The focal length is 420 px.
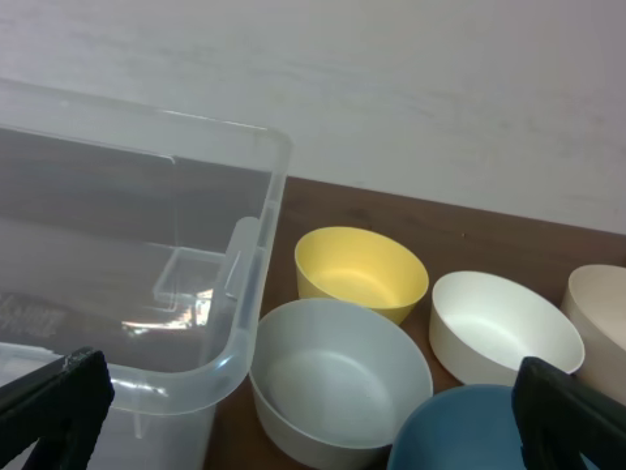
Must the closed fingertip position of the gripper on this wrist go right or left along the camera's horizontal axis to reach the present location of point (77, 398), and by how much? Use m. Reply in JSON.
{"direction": "left", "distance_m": 0.045}

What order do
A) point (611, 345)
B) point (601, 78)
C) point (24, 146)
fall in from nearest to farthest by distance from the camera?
point (611, 345) < point (24, 146) < point (601, 78)

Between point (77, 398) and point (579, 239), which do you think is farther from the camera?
point (579, 239)

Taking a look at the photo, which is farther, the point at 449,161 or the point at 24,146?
the point at 449,161

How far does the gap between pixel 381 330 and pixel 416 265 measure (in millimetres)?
101

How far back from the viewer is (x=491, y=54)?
0.520 metres

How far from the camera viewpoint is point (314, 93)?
53.8 centimetres

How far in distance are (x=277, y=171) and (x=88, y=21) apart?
0.368m

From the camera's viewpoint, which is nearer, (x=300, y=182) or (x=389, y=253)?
(x=389, y=253)

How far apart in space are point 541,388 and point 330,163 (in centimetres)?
51.7

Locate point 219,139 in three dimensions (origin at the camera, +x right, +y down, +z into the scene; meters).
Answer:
(-0.076, -0.078, 0.343)

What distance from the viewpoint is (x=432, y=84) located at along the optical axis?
53.6 centimetres

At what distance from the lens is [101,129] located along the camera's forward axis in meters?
0.339

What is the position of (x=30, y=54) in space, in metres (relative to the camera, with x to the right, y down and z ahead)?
(-0.350, -0.224, 0.512)

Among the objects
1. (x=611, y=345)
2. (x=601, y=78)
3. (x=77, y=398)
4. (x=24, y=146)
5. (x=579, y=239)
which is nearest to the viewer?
(x=77, y=398)

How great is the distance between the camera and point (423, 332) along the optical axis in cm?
36.8

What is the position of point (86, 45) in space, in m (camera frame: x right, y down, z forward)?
(-0.276, -0.232, 0.507)

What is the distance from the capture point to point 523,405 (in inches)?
3.62

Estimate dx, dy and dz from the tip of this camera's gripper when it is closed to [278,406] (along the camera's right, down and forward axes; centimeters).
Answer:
(-2.1, 7.8, 18.3)

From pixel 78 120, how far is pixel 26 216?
113 millimetres

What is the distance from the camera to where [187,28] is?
497 mm

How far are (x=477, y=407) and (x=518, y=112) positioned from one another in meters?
0.440

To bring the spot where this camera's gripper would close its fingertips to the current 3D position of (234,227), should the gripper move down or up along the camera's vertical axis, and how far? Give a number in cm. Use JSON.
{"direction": "up", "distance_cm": 4.1}

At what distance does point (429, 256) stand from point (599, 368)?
19.4 centimetres

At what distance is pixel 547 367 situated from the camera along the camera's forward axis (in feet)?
0.281

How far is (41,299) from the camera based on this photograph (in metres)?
0.314

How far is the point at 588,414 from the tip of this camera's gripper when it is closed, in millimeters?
54
